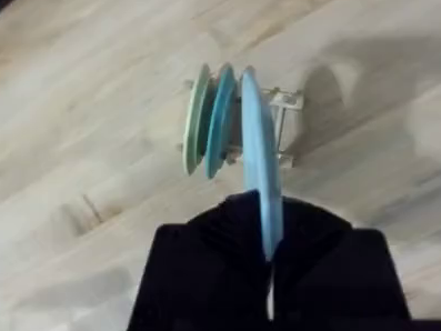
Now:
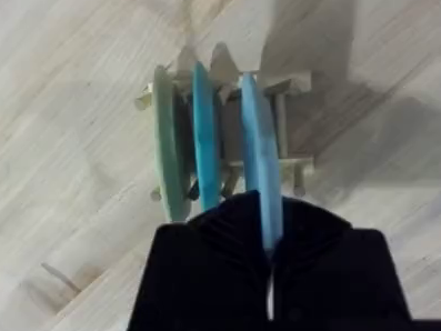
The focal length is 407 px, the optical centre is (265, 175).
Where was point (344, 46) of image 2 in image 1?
[332, 86]
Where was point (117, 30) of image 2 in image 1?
[186, 43]
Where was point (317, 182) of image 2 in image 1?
[292, 178]
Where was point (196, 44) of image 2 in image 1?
[234, 63]
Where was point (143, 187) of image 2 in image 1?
[171, 152]
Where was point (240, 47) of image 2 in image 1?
[262, 71]
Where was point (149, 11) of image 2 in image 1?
[210, 36]
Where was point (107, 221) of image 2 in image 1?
[138, 172]
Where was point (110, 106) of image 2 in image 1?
[166, 91]
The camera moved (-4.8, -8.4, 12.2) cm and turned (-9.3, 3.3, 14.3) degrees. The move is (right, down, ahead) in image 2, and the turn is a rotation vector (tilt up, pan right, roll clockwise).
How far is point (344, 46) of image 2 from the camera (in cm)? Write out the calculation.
In image 1: (332, 86)
Lens distortion: small
With the camera's turn undone = (332, 86) rotated by (9.3, -3.3, -14.3) degrees = (278, 3)
Shift in x = 278 - 344 = -66 px
Pixels from centre = 278 - 265 = 13 px
Depth = (focal length × move right - pixels from centre × move ahead) / shift = (407 × (-4.8) - 13 × 12.2) / (-66) = (-1953.6 - 158.6) / (-66) = -2112.2 / (-66) = 32.0 cm
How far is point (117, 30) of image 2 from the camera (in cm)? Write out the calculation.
In image 1: (186, 43)
Lens distortion: small
With the camera's turn undone = (186, 43) rotated by (9.3, -3.3, -14.3) degrees = (114, -7)
Shift in y = -7 - 30 = -37 px
Pixels from centre = -7 - 175 = -182 px
Depth = (focal length × move down - pixels from centre × move ahead) / shift = (407 × (-8.4) - (-182) × 12.2) / (-37) = (-3418.8 - (-2220.4)) / (-37) = -1198.4 / (-37) = 32.4 cm
